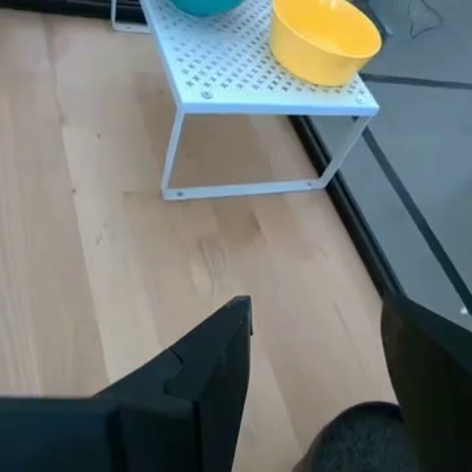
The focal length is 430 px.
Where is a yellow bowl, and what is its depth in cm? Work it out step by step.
Location: (324, 33)
Endpoints: (270, 42), (380, 42)
Size in pixels = 380 - 270 = 110 px
Actual size ≈ 11.4 cm
Distance from the camera = focal length × actual size / size in pixels = 430 × 11.4 / 110 = 44.6 cm
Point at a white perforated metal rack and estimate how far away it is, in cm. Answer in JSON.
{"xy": [227, 78], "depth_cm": 39.2}
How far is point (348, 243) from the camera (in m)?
0.518
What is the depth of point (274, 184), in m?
0.527
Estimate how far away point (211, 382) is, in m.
0.065
